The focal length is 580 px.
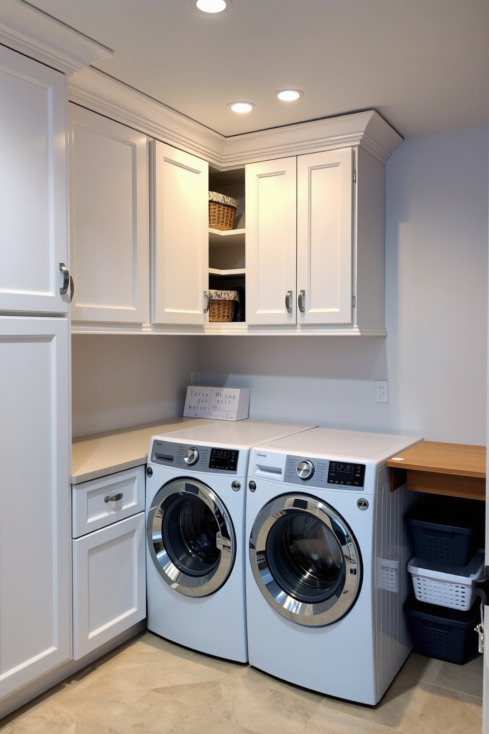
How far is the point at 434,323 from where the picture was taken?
9.32 ft

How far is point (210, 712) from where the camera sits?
83.8 inches

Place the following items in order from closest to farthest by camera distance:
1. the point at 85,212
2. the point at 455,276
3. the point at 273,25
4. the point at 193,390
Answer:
the point at 273,25, the point at 85,212, the point at 455,276, the point at 193,390

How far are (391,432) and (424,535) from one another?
0.65 metres

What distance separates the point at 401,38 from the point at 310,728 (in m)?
2.37

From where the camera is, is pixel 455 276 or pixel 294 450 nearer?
pixel 294 450

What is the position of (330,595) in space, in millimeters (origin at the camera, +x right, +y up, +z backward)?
(321, -852, -2174)

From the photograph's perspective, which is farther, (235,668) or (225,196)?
(225,196)

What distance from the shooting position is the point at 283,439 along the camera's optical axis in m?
2.61

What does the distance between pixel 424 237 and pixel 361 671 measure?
1948 mm

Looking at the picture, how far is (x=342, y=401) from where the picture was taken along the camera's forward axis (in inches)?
122

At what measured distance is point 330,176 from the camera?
2.68 meters

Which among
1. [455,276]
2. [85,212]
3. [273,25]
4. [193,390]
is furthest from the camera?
[193,390]

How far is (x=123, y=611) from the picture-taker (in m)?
2.48

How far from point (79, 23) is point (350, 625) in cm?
225

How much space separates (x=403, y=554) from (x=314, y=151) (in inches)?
72.5

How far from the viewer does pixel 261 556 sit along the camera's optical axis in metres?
2.31

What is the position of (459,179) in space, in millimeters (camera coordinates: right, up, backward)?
(1016, 888, -2754)

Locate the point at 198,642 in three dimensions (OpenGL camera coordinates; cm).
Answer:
(-19, -118, -249)

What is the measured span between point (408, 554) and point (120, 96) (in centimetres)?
225

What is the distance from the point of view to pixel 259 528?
2.30 metres

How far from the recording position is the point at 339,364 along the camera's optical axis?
10.2 ft
